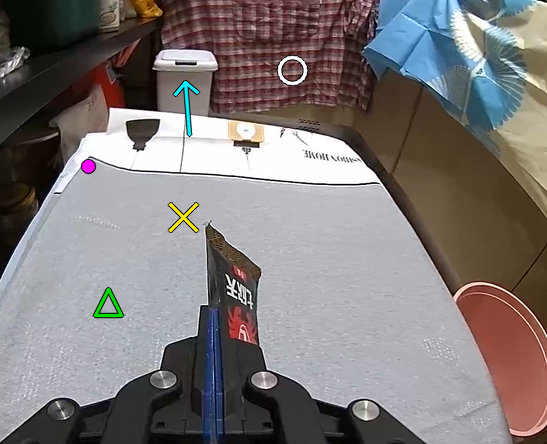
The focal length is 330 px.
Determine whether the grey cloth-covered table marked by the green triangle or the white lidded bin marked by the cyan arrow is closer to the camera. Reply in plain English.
Of the grey cloth-covered table marked by the green triangle and the white lidded bin marked by the cyan arrow, the lower depth value goes to the grey cloth-covered table.

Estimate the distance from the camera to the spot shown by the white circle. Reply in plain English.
The estimated depth of the spot shown by the white circle from the camera is 113.1 cm.

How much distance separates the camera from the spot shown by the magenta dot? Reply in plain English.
The range from the camera to the spot shown by the magenta dot is 36.2 cm.

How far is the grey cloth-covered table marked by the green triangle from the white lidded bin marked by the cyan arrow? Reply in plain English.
The distance of the grey cloth-covered table marked by the green triangle from the white lidded bin marked by the cyan arrow is about 83.0 cm.

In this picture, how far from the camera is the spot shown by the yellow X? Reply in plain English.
The estimated depth of the spot shown by the yellow X from the camera is 35.0 cm.

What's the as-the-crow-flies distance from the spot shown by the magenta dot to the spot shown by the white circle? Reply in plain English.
The distance of the spot shown by the magenta dot from the spot shown by the white circle is about 96.6 cm.

